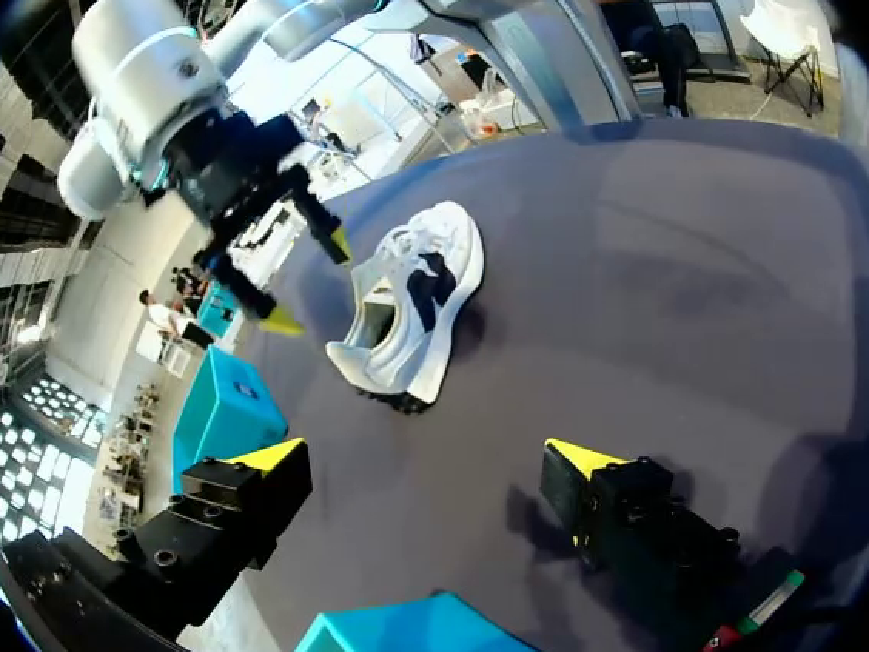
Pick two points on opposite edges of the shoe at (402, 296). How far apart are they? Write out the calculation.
Actual size ≈ 13.2 cm
Endpoints: (351, 277), (456, 317)
Size in the image = sqrt((456 - 351)^2 + (317 - 277)^2) = 112 px
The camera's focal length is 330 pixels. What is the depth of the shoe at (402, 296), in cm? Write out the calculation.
Depth = focal length * actual size / size in the image = 330 * 13.2 / 112 = 38.9 cm
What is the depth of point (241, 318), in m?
1.44
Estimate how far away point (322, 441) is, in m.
0.45
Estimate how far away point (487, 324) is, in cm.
36.2
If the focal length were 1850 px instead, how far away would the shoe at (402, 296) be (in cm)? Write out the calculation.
Depth = focal length * actual size / size in the image = 1850 * 13.2 / 112 = 218.0 cm
